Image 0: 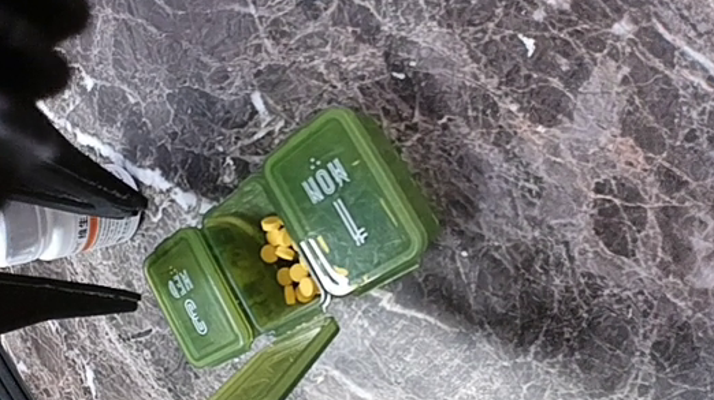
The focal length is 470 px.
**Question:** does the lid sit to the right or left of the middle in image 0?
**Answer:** Left.

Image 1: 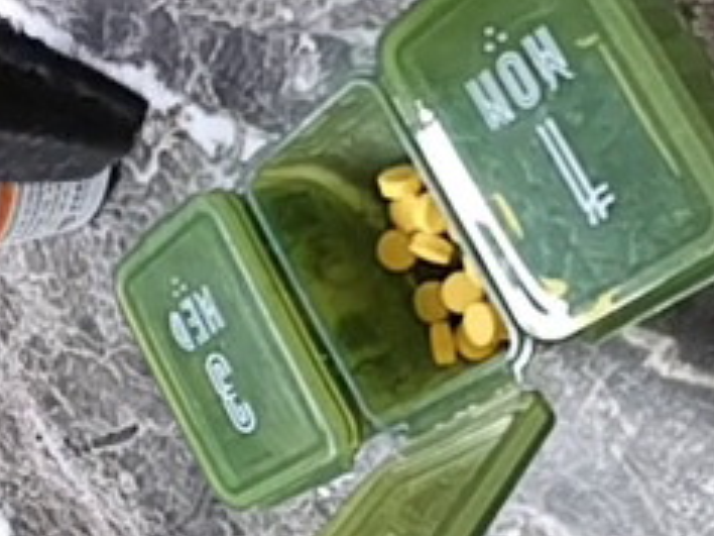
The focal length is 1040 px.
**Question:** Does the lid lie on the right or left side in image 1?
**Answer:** Left.

